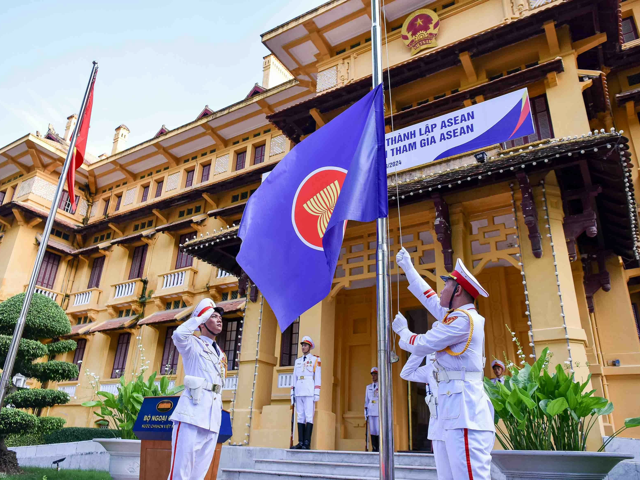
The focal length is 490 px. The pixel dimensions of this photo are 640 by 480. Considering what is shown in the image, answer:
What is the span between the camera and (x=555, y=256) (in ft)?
27.4

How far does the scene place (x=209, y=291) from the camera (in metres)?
17.5

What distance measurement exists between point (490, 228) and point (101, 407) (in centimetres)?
775

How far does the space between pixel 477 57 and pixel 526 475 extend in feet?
31.7

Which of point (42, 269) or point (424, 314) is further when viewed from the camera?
point (42, 269)

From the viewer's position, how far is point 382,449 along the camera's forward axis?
3149 millimetres

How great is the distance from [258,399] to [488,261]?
581 cm

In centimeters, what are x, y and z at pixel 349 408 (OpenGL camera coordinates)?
(77, -446, -1287)

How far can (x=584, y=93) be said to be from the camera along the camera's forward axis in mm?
11602

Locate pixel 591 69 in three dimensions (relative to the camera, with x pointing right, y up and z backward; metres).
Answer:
(6.70, 4.22, -12.02)

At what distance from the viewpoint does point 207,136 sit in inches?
825

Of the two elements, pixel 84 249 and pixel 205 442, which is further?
pixel 84 249

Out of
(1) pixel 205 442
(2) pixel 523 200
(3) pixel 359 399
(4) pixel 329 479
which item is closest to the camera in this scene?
(1) pixel 205 442

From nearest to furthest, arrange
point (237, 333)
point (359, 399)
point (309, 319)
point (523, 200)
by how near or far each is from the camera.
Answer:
point (523, 200) → point (309, 319) → point (359, 399) → point (237, 333)

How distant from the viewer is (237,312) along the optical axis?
16.4 meters

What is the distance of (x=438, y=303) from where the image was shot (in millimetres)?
4609

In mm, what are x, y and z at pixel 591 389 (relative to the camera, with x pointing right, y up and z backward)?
(4711, -2595, -8444)

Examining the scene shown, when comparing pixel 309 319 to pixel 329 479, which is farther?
pixel 309 319

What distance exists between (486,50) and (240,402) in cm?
983

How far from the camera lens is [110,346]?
19.5 m

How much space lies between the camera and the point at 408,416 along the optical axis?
11321mm

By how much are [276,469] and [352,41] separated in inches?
465

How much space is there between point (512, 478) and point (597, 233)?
276 inches
